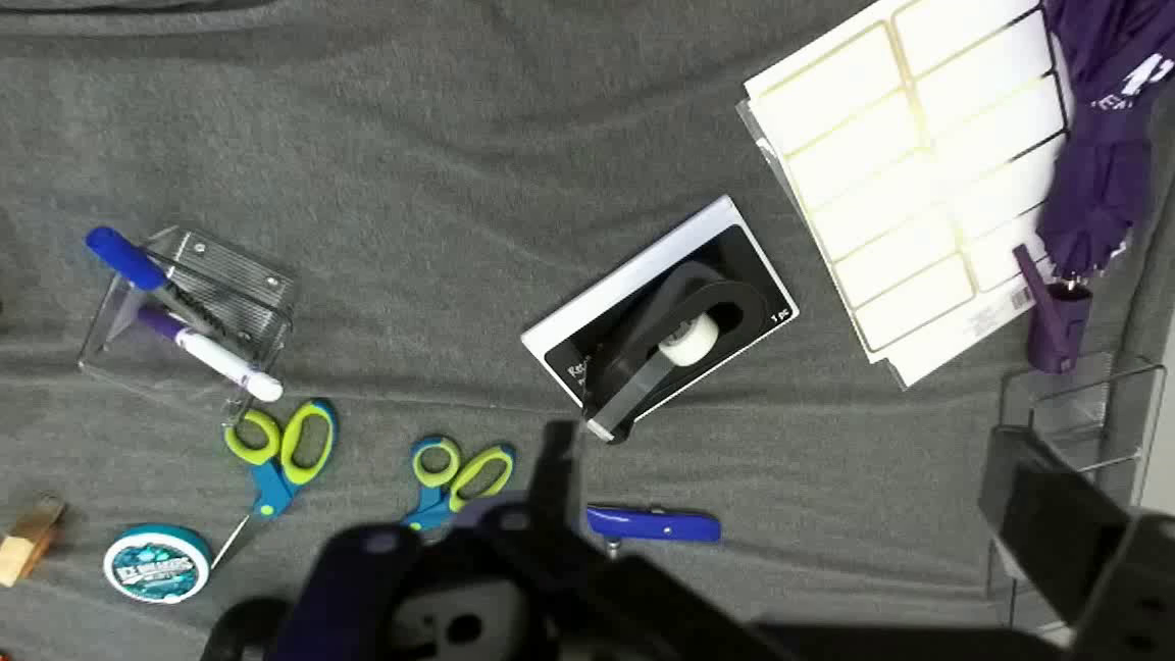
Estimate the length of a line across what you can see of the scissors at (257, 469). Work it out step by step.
True size ≈ 8.2 cm
Edges: (225, 430), (288, 506)
Apparent size = √((288 - 225)² + (506 - 430)²) = 99 px
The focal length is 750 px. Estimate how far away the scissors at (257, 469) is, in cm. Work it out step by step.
Depth = focal length × true size / apparent size = 750 × 8.2 / 99 = 62.1 cm
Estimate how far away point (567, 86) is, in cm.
51.0
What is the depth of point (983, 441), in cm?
74.8
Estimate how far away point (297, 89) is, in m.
0.484
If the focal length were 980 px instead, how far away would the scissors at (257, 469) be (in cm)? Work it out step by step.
Depth = focal length × true size / apparent size = 980 × 8.2 / 99 = 81.2 cm
